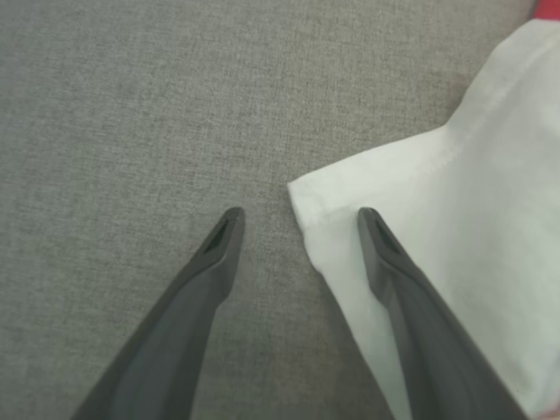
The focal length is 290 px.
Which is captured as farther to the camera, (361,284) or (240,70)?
(240,70)

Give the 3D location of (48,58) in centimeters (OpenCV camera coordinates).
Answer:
(-10.0, -6.6, 12.1)

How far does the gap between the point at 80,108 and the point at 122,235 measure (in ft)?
0.185

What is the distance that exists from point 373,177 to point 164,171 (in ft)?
0.264

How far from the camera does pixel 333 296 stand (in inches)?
4.02

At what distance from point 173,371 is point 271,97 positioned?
10.0 centimetres

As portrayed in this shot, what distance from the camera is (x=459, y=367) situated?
0.180ft

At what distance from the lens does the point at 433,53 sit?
0.410 feet

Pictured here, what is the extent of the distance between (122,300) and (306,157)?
8.4cm

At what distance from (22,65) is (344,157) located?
14.3 cm

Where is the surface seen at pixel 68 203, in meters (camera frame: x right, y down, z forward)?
(-0.078, -0.002, 0.106)

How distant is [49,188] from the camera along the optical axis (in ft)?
0.353

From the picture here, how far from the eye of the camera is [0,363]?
0.323 ft

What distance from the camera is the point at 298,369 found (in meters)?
0.099

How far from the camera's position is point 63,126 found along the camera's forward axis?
0.370 feet

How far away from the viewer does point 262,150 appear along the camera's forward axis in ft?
0.366

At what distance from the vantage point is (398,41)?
0.414 ft

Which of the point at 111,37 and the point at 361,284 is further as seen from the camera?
the point at 111,37

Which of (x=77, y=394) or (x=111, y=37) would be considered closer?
(x=77, y=394)

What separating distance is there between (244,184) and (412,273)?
0.065m

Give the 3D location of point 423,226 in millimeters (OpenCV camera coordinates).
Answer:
(55, 6, 106)
